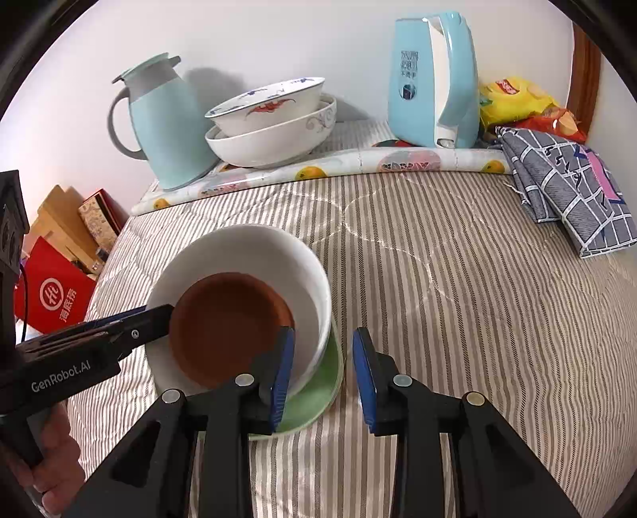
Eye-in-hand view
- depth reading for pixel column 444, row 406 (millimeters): 67
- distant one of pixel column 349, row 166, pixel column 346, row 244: pixel column 349, row 166
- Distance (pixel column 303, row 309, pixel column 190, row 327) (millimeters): 70
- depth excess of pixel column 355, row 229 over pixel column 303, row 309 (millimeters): 99
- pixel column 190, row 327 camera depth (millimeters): 127
